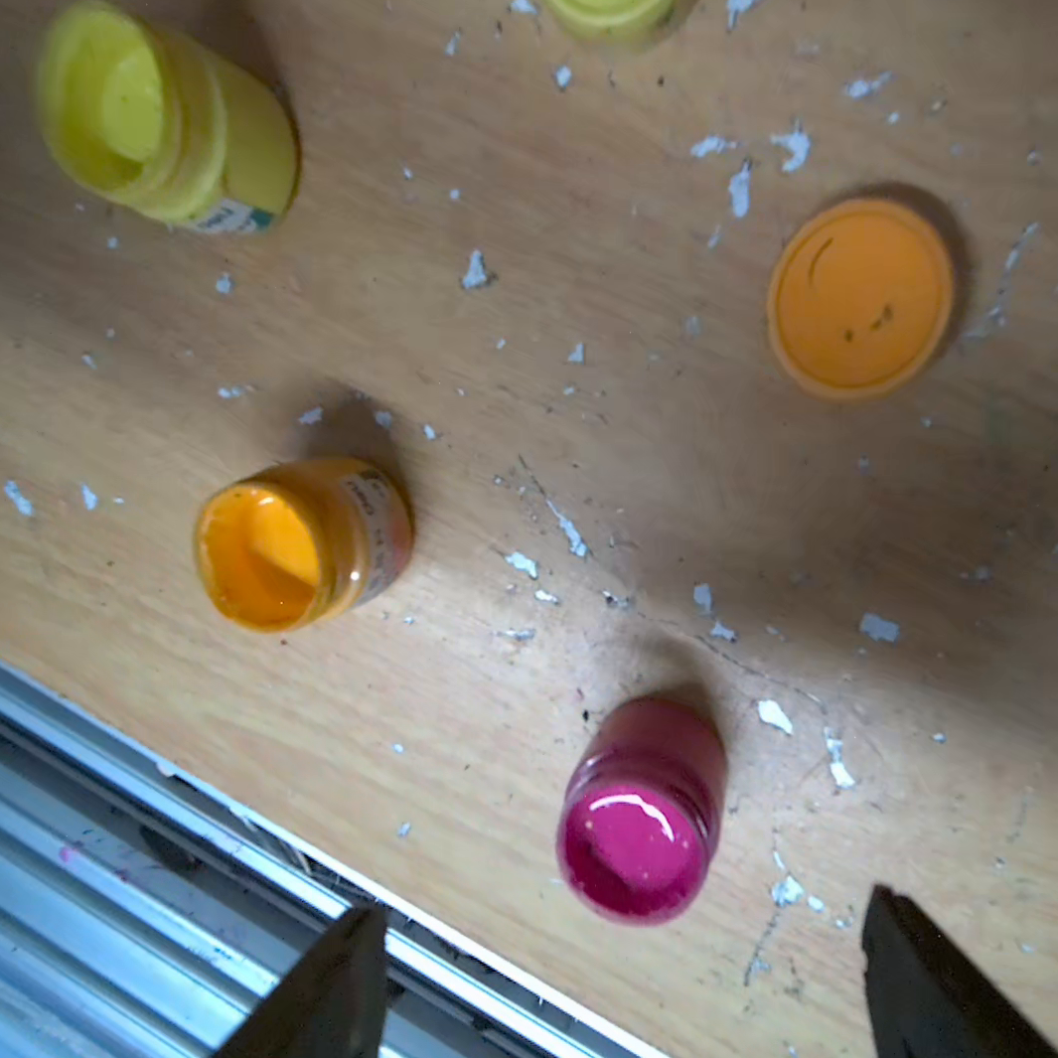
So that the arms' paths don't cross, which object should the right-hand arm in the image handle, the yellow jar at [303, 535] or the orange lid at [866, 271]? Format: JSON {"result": "the orange lid"}
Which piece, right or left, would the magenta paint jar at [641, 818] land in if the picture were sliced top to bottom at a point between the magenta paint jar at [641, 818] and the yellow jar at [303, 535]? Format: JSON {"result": "right"}
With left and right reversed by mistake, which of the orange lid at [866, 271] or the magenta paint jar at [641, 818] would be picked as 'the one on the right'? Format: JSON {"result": "the magenta paint jar"}
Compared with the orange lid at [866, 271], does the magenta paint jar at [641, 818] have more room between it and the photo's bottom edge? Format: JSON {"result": "no"}
